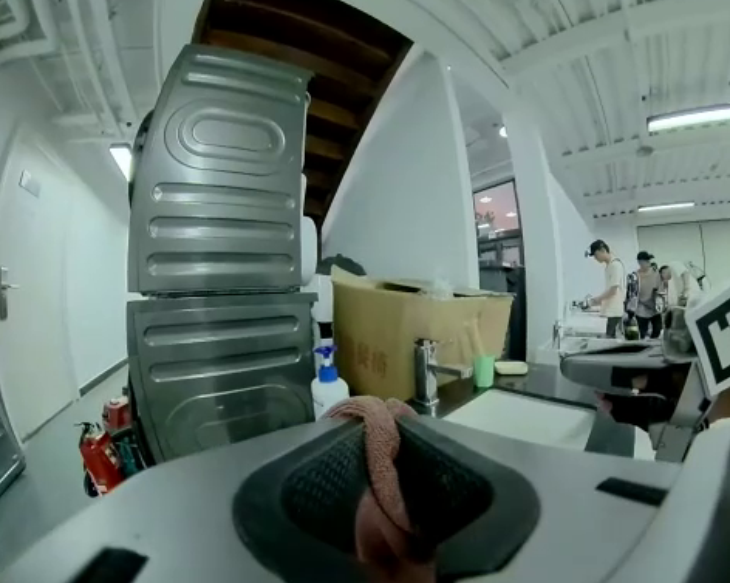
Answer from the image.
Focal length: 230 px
I need to know: is the surface at x=231, y=305 over 1000 millimetres from the camera? Reply YES or NO.
NO
How far away from the viewer does the surface at x=463, y=150 sit, in mm?
1180 millimetres
Is the surface at x=548, y=146 nearer the camera than the surface at x=235, y=393 is? Reply YES or NO.
NO
How far is the surface at x=535, y=160 from where the picture was taken, in mm?
1468 millimetres
Say the depth of the surface at x=353, y=172. Measure in mm.
2097 millimetres
Quick one: depth of the surface at x=214, y=432, in mm?
531 millimetres
